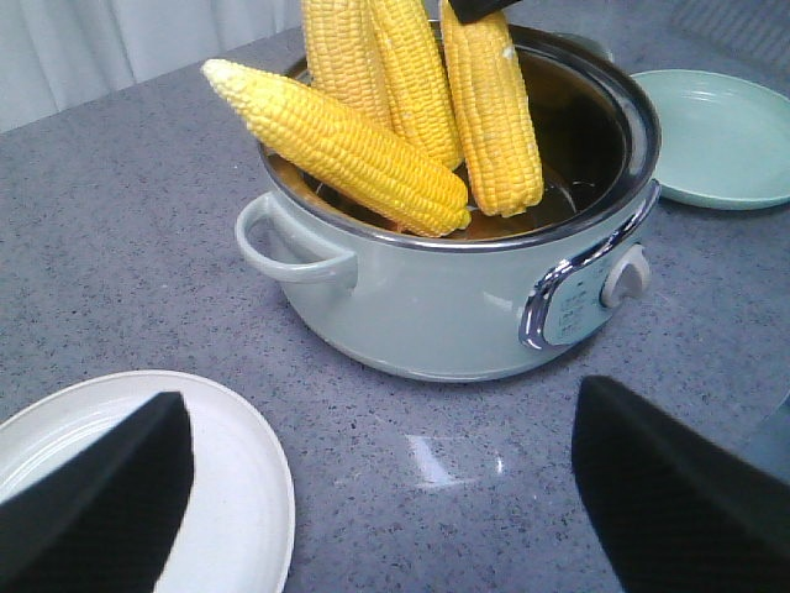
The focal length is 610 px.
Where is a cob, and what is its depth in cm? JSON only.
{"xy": [338, 25], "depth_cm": 36.8}
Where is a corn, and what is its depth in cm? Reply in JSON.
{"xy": [484, 71], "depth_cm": 35.7}
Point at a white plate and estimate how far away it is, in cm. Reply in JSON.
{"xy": [235, 540], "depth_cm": 32.6}
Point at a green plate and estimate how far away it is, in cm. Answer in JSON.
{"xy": [725, 124], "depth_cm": 57.4}
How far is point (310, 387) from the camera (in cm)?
40.0
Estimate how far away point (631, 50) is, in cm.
70.0
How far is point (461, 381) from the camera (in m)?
0.369
